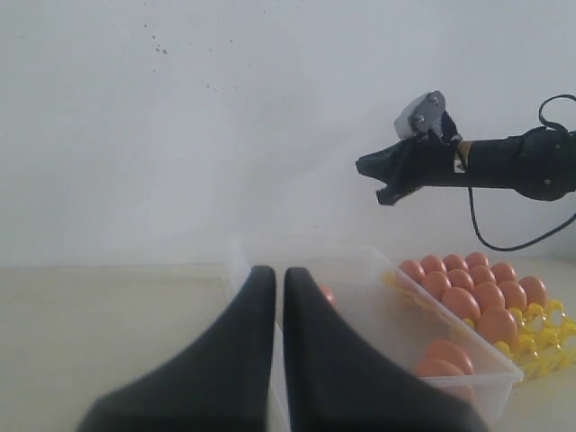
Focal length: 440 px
please estimate depth for pixel (495, 299) Approximately 0.51 metres.
please estimate depth for pixel (574, 156) Approximately 0.39 metres.
please estimate depth for pixel (316, 23) Approximately 0.60 metres.
please estimate depth for pixel (302, 288) Approximately 0.10 metres.
